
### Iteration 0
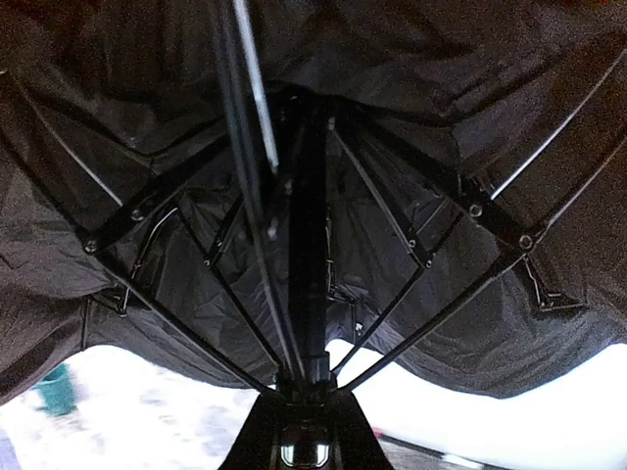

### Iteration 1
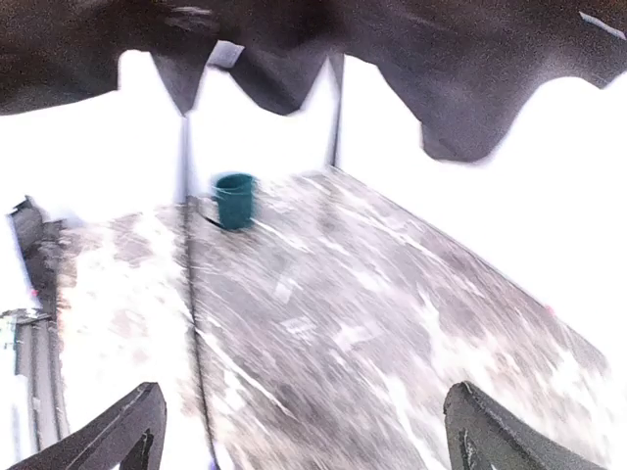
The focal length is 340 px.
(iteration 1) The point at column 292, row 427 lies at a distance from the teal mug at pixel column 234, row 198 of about 15 inches.
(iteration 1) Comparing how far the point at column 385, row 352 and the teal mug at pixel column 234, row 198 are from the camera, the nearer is the point at column 385, row 352.
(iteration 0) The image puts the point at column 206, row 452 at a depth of 18 inches.
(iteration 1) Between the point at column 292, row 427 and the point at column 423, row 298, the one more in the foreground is the point at column 292, row 427.
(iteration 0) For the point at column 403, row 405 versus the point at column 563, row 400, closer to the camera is the point at column 563, row 400.
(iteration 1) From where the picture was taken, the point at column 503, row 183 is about 21 inches away.
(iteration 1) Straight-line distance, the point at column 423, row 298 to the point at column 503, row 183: 11 inches.
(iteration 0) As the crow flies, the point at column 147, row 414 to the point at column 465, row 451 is 23 inches.
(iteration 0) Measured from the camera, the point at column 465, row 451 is 18 inches away.
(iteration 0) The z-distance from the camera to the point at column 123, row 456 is 16 inches.
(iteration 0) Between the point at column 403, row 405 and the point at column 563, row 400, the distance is 11 inches.
